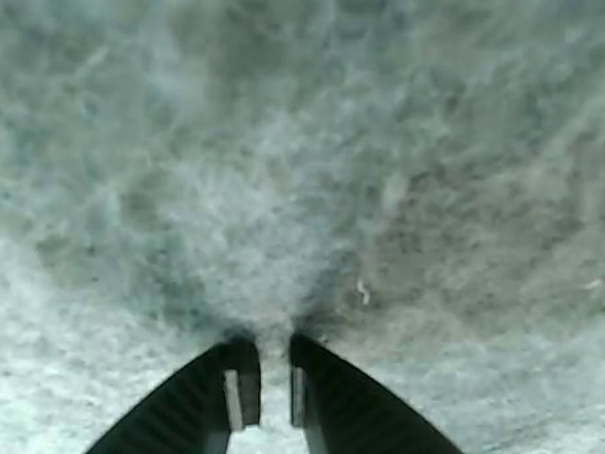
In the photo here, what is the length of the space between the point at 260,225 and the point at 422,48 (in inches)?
1.57

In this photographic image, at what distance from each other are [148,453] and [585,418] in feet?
0.54

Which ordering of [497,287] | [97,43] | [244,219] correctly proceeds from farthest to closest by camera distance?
[497,287], [244,219], [97,43]

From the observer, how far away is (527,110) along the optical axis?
8.7 cm

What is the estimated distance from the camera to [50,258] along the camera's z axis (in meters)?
0.10

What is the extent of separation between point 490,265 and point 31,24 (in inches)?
3.50

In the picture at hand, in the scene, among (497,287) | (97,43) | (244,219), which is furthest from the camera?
(497,287)

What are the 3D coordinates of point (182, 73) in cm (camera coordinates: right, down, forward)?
(-1.5, -1.9, 7.6)

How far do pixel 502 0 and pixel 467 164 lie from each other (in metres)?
0.03

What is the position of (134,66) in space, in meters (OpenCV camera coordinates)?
(-0.021, -0.020, 0.075)

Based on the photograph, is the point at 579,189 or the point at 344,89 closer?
the point at 344,89

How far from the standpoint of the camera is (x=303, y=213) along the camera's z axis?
100 mm

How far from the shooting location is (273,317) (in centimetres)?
12.5

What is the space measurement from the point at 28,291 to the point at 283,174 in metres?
0.05

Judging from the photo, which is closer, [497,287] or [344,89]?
[344,89]

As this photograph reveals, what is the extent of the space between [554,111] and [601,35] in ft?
0.04

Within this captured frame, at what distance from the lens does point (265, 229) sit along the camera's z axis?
10.2cm

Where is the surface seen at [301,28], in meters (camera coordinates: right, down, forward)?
(0.000, -0.024, 0.075)

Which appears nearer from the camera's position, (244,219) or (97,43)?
(97,43)

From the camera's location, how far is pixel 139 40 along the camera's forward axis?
7.2 cm

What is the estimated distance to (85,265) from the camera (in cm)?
10.4

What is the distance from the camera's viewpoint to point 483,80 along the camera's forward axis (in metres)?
0.08

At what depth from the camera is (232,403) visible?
4.79 inches
